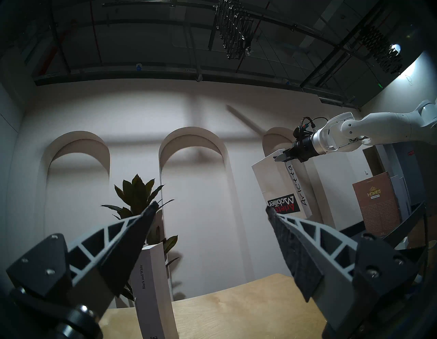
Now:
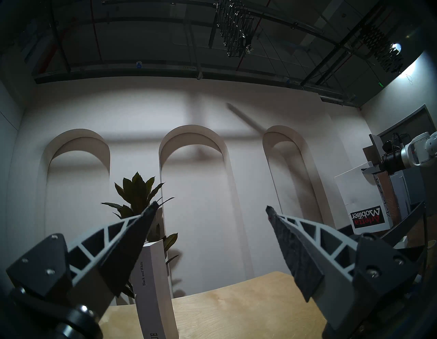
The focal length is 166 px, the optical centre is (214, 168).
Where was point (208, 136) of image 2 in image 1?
[208, 138]
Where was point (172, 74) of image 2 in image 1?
[172, 76]
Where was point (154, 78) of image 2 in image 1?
[154, 80]
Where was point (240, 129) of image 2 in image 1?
[239, 131]
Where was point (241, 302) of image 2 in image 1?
[242, 305]
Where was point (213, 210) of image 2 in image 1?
[214, 212]
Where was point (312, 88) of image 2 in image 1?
[311, 89]
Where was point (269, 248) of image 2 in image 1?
[269, 250]
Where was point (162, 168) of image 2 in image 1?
[162, 170]
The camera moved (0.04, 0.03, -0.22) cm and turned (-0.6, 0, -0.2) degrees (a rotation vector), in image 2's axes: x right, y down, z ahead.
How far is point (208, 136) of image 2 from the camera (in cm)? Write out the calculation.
Same point in image 1: (208, 138)
Lens distortion: small
With the camera's turn undone = (208, 138) rotated by (0.6, 0, 0.2) degrees = (208, 136)
Parallax in x = 208 - 208 = 0 px, too small to triangulate
Depth ≈ 215.1 cm
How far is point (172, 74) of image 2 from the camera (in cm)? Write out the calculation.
Same point in image 1: (172, 76)
Lens distortion: small
With the camera's turn undone = (172, 76) rotated by (0.6, 0, 0.2) degrees = (172, 74)
Parallax in x = 172 - 172 = 0 px, too small to triangulate
Depth ≈ 219.9 cm
